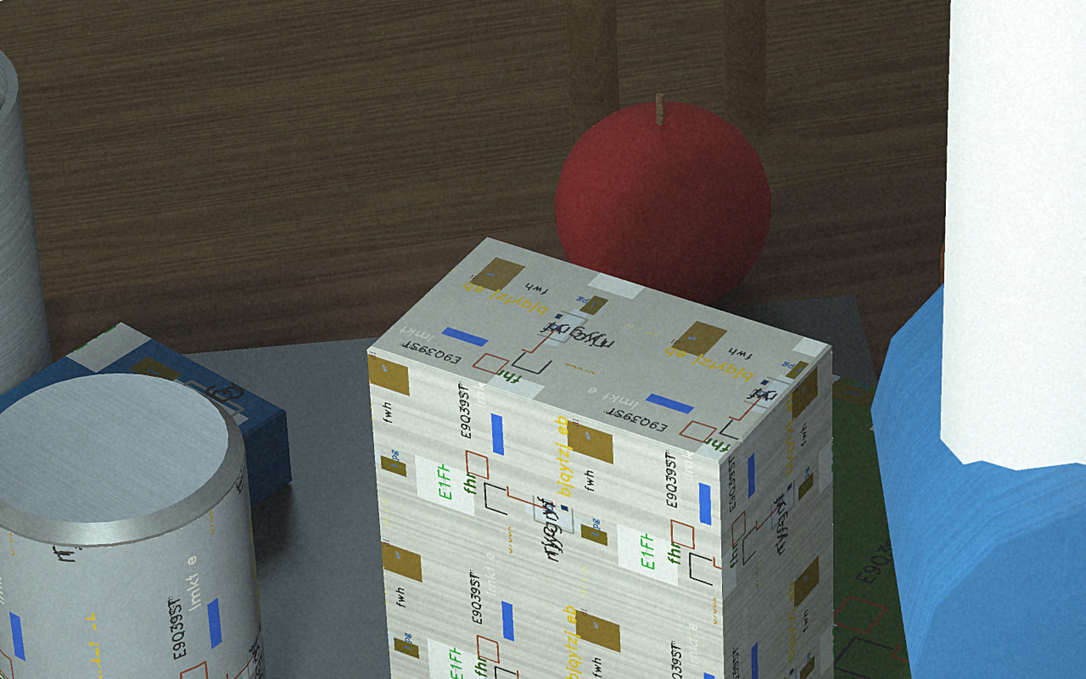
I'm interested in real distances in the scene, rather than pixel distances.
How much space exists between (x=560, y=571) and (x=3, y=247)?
272 mm

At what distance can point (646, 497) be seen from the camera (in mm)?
1186

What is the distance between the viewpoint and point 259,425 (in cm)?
141.8

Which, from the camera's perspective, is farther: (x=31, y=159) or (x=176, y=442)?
(x=31, y=159)

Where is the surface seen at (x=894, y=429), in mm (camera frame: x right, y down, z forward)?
(80, 20, 1098)

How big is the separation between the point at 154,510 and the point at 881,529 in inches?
9.62

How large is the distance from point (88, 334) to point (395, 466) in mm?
301

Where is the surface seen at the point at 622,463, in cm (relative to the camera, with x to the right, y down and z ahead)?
(1.9, 3.1, 118.4)

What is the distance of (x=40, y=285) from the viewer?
1450mm

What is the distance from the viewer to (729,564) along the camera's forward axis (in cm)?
118.8

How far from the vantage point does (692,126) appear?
147.9 centimetres

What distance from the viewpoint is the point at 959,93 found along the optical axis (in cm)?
101.0

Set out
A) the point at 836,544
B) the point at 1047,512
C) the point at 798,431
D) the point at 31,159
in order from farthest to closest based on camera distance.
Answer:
the point at 31,159
the point at 836,544
the point at 798,431
the point at 1047,512

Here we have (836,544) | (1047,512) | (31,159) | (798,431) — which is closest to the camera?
(1047,512)

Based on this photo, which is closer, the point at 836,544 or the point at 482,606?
the point at 482,606

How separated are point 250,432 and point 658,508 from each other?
10.16 inches

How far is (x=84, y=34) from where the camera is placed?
325.9cm

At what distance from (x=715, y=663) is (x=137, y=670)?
164 millimetres

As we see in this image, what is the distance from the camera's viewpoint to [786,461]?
1201 millimetres

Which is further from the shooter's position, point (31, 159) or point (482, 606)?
point (31, 159)

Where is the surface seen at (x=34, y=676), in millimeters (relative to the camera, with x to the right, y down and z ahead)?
(-135, 90, 1280)

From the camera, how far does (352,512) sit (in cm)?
142.7

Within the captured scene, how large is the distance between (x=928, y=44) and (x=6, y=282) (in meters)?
1.840
